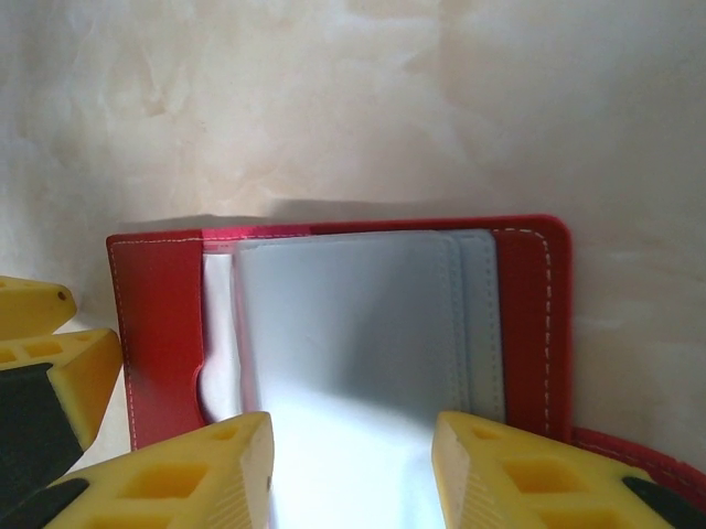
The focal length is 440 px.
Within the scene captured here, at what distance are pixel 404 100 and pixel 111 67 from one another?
0.118 metres

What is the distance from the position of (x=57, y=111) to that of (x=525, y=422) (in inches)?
8.15

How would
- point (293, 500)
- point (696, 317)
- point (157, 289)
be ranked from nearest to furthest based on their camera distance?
point (696, 317) < point (293, 500) < point (157, 289)

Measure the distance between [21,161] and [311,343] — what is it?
192mm

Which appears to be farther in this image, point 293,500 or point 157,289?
point 157,289

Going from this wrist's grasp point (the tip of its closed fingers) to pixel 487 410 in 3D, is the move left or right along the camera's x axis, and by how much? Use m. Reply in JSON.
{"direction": "right", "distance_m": 0.027}

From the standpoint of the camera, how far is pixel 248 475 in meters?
0.077

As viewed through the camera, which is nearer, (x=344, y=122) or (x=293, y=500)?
(x=344, y=122)

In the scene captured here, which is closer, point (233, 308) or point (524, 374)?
point (524, 374)

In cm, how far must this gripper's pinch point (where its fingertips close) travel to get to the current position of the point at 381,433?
1.5

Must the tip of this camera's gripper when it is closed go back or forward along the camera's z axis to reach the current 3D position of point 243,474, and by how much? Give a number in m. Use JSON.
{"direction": "back", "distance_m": 0.020}

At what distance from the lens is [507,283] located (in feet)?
0.277

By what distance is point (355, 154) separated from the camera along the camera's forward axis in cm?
10.1

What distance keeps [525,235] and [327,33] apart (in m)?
0.065

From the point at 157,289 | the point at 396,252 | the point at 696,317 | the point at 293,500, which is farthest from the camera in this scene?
the point at 157,289

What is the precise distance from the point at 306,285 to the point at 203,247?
0.043m

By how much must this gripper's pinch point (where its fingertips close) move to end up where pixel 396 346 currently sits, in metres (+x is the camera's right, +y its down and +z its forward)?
(0.009, -0.018, 0.005)

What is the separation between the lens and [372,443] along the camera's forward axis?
10.8cm

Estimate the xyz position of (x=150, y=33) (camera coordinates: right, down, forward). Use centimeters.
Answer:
(-6.4, -7.5, 13.6)

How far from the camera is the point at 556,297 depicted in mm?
80

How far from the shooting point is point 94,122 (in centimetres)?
16.4

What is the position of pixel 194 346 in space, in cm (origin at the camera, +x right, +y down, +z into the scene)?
(-5.2, 2.6, 14.3)

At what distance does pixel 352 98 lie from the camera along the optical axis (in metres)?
0.099

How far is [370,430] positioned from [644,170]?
80mm

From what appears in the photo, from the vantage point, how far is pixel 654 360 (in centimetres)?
7.4

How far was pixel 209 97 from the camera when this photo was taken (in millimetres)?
126

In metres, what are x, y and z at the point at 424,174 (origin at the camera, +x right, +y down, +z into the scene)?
(0.015, -0.020, 0.093)
